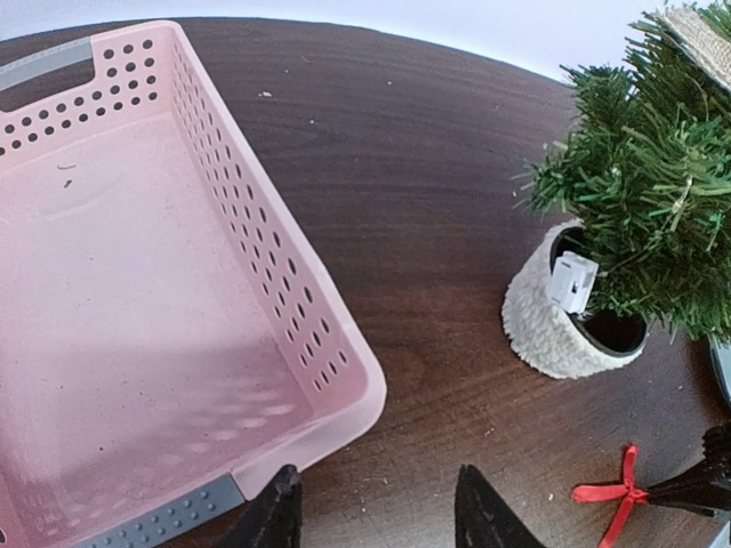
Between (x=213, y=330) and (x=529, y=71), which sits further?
(x=529, y=71)

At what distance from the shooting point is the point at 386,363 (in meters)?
0.23

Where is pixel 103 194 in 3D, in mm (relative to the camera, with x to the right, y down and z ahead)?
(-191, -64, 219)

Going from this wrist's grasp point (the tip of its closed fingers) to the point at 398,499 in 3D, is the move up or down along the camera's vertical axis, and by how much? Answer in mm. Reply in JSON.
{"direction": "down", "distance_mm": 67}

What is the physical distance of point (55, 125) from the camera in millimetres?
203

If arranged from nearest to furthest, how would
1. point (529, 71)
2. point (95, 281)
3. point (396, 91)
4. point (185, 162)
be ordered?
point (95, 281) → point (185, 162) → point (396, 91) → point (529, 71)

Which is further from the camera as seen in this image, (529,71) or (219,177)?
(529,71)

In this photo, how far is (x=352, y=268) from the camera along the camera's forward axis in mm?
255

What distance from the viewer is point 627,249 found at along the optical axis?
0.17m

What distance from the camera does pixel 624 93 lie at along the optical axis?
14.9cm

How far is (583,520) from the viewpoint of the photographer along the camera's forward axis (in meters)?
0.21

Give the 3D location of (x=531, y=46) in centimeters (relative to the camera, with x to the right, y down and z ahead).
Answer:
(26.2, -39.9, 52.1)

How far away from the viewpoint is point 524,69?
53.5 centimetres

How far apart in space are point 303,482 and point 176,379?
88 mm

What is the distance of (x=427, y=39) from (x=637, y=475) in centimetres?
59.9

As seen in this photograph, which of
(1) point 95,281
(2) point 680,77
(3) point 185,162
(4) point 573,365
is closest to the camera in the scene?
(2) point 680,77

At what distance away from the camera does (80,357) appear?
171 mm

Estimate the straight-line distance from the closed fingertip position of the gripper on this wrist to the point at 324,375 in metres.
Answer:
0.09

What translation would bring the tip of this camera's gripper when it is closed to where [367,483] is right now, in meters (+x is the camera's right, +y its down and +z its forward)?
(-0.005, 0.056, 0.100)

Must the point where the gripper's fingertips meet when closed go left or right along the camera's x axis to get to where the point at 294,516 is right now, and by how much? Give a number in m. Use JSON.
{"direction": "left", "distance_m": 0.021}

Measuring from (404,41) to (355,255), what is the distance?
36.0 centimetres

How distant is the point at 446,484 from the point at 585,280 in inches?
5.49

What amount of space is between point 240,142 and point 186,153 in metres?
0.12

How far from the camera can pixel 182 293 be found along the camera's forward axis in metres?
0.21

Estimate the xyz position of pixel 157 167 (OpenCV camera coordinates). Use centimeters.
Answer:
(-16.0, -8.7, 24.2)

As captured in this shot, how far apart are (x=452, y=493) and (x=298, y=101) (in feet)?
1.10

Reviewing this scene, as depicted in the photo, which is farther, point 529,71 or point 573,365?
point 529,71
